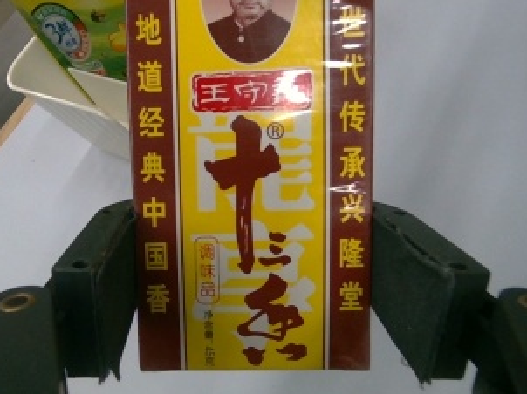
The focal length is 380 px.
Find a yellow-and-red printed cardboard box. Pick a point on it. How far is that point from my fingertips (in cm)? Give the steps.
Where the fingertips would meet: at (242, 230), depth ≈ 11.4 cm
Yellow-and-red printed cardboard box: at (252, 67), depth ≈ 8.1 cm
Forward = object depth − fingertip depth = 8.1 − 11.4 = -3.3 cm
Right of the fingertips ≈ -0.1 cm
Down from the fingertips ≈ -3.7 cm
Straight-line distance = √(forward² + right² + down²) = √((-3.3)² + (-0.1)² + (-3.7)²) = 5.0 cm
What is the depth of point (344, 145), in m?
0.082
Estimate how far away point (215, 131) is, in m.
0.083
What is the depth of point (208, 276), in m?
0.085
